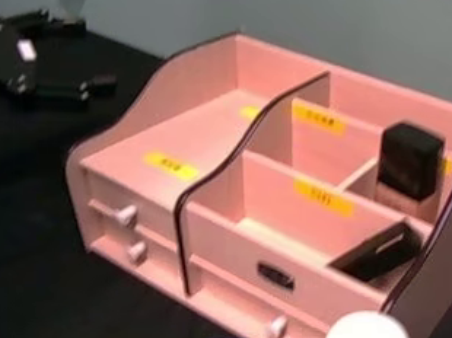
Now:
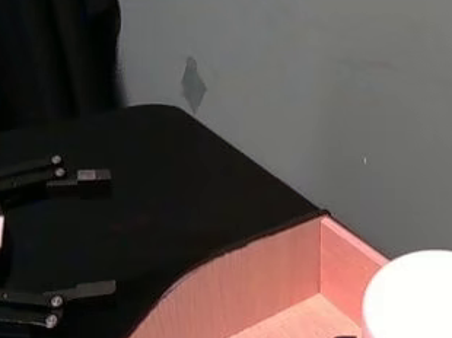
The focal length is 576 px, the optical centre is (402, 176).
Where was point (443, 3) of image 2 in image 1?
out of view
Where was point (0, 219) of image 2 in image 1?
[29, 42]
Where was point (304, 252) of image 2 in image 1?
[228, 58]
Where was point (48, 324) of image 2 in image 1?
[83, 97]
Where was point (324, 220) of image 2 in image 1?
[237, 37]
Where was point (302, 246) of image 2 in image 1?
[227, 54]
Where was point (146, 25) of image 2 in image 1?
out of view
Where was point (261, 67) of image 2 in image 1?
out of view
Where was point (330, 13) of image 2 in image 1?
out of view
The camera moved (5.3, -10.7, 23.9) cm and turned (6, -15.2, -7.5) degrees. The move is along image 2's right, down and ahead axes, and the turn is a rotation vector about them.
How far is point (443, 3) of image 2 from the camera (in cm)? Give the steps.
Same point in image 1: out of view, so can't triangulate
Estimated depth ≈ 40.6 cm
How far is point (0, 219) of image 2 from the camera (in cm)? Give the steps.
Same point in image 1: (29, 42)
Lens distortion: too large to triangulate
Estimated depth ≈ 29.7 cm
